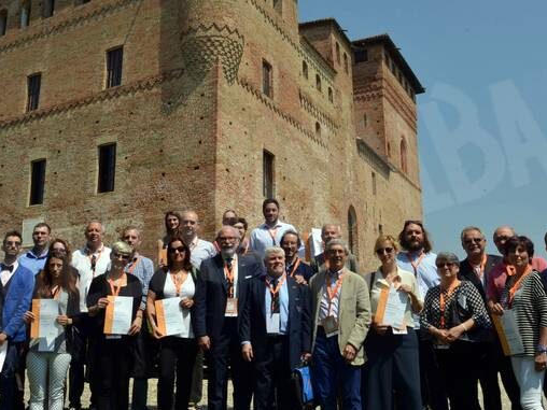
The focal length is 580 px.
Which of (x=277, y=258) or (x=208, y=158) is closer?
(x=277, y=258)

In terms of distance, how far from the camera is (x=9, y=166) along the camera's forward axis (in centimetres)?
1734

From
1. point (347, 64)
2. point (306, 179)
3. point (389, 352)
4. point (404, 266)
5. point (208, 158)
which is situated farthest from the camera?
point (347, 64)

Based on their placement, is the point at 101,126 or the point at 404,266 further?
the point at 101,126

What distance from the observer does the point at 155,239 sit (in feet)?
46.3

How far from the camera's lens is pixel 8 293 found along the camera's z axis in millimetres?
5711

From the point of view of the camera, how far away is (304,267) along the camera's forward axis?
6132 millimetres

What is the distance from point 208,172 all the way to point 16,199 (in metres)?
6.89

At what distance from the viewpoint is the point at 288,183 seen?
16.7 meters

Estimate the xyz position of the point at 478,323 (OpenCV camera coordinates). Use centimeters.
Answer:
(180, 104, 519)

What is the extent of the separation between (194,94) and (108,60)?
3.54 metres

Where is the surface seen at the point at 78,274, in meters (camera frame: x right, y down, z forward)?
(-1.97, 0.71, 5.74)

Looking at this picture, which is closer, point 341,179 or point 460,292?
point 460,292

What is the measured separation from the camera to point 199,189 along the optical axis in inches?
540

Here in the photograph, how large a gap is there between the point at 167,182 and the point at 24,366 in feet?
28.6

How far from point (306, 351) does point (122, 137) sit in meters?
11.5

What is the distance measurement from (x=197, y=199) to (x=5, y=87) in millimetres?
8860

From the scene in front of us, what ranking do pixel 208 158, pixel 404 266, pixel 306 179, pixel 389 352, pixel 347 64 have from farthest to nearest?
pixel 347 64
pixel 306 179
pixel 208 158
pixel 404 266
pixel 389 352

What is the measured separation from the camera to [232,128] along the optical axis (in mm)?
14449

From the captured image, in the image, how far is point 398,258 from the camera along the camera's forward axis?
619 cm

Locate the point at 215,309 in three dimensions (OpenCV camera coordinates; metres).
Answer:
(-0.56, 1.01, 5.56)

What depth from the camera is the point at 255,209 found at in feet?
48.9

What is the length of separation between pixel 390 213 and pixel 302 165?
1082 cm
